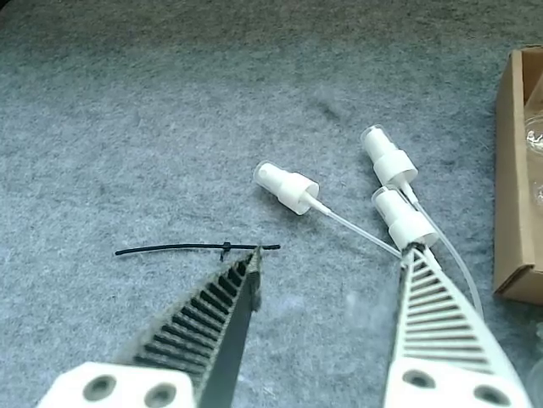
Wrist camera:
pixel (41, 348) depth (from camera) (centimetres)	23.0
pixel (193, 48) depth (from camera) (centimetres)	36.1
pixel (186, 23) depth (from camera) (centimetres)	38.4
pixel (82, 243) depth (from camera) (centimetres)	26.4
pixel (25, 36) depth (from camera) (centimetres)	41.8
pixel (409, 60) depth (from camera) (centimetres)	30.8
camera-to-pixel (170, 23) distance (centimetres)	38.8
